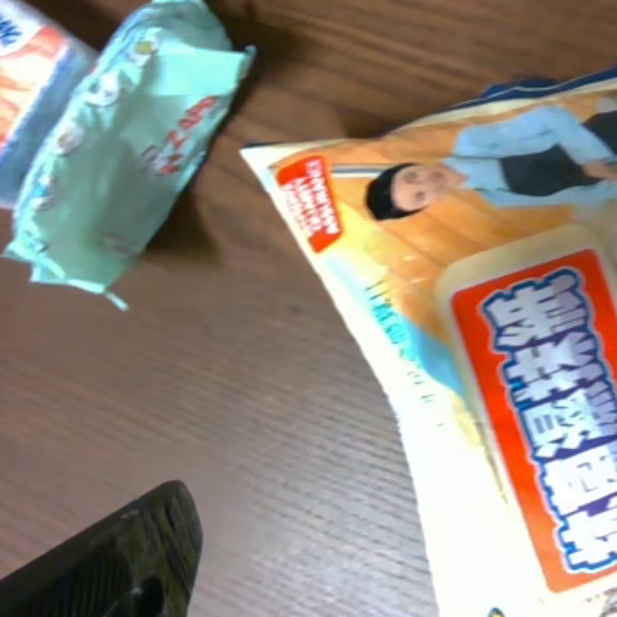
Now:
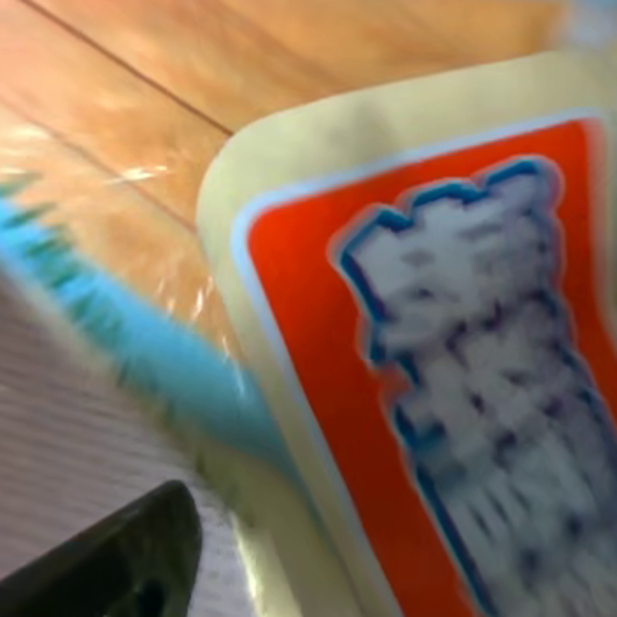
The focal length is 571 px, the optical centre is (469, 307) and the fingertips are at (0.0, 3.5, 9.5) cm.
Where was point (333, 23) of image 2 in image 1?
[480, 227]
